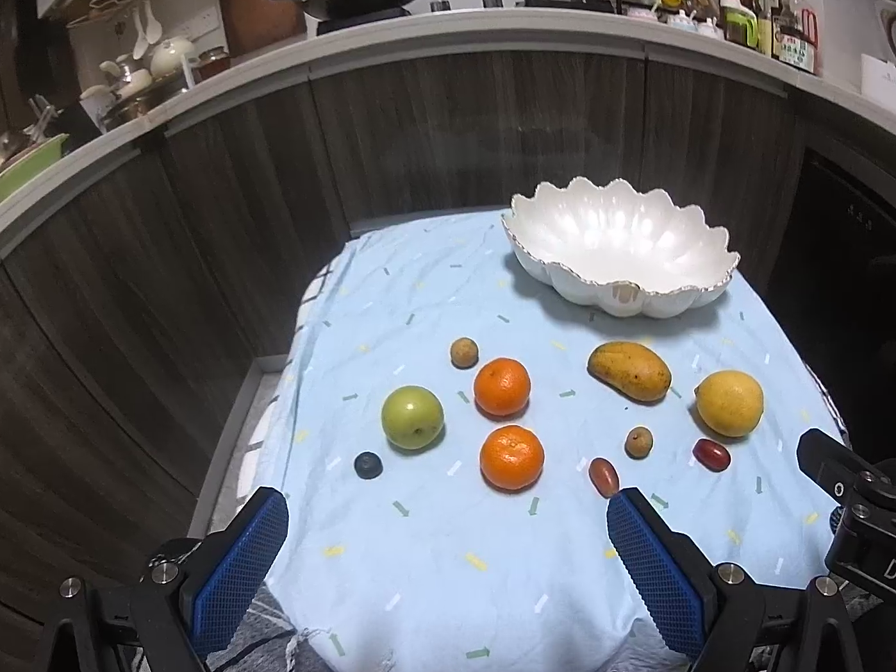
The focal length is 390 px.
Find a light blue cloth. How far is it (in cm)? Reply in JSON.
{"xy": [484, 572], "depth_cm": 23.4}
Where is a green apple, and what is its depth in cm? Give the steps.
Location: (411, 417)
Endpoints: (399, 388), (425, 448)
Size in the image = √((425 − 399)² + (448 − 388)²) = 65 px
Physical size ≈ 5.0 cm
Depth = focal length × physical size ÷ size in the image = 390 × 5.0 ÷ 65 = 30.0 cm
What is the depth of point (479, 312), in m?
0.41
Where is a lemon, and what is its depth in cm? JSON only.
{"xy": [729, 402], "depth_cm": 24.9}
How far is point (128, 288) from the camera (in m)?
0.55
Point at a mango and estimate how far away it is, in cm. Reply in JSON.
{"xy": [629, 370], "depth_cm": 30.3}
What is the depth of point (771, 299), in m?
0.71
